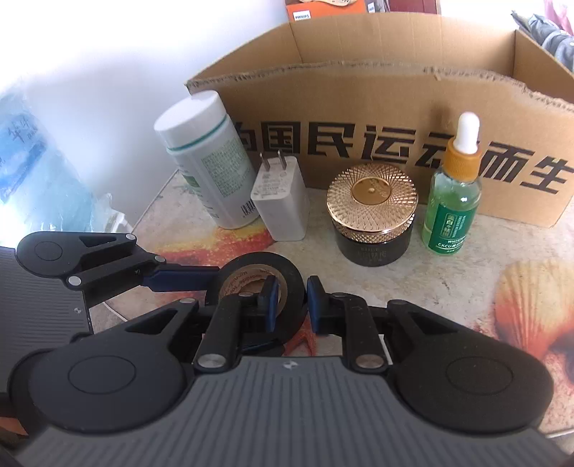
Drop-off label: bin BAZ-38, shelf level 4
> Which of these two is further from the camera: the table at (x=466, y=280), point (x=437, y=398)?
The table at (x=466, y=280).
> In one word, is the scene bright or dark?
Bright
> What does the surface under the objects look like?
It is a pale tabletop with a reddish-orange printed pattern on it.
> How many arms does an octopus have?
An octopus has eight arms.
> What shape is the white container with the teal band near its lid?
A cylinder
> Find the depth of the tape roll at (x=287, y=287).
14.4cm, roughly.
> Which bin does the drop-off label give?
The label gives bin BAZ-38.
